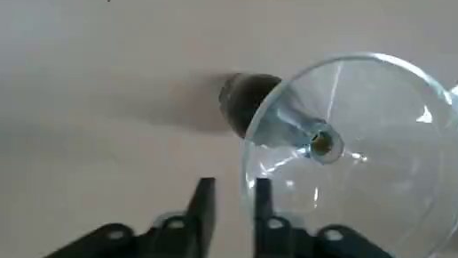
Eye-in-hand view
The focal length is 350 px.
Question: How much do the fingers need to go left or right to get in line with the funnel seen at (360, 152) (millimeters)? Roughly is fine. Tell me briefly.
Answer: Just about 84 mm to the right.

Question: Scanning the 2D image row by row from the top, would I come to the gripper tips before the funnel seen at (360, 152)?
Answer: No.

